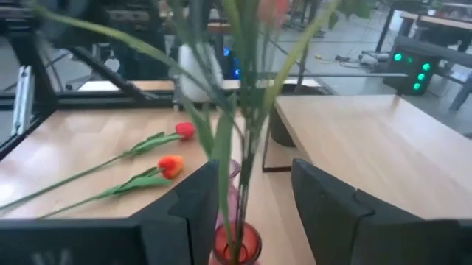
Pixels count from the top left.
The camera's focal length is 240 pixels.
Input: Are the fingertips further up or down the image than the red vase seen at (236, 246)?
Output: up
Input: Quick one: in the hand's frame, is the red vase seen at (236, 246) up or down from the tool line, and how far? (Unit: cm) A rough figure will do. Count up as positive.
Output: -10
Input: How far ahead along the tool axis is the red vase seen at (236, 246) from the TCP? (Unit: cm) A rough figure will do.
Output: 6
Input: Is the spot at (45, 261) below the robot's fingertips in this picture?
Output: yes
